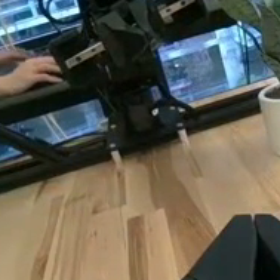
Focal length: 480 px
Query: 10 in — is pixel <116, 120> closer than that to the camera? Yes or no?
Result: no
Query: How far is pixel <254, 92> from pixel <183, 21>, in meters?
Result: 0.271
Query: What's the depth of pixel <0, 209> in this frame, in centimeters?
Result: 70.8
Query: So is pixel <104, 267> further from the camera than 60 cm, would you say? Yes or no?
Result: no
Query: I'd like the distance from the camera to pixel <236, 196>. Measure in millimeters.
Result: 523
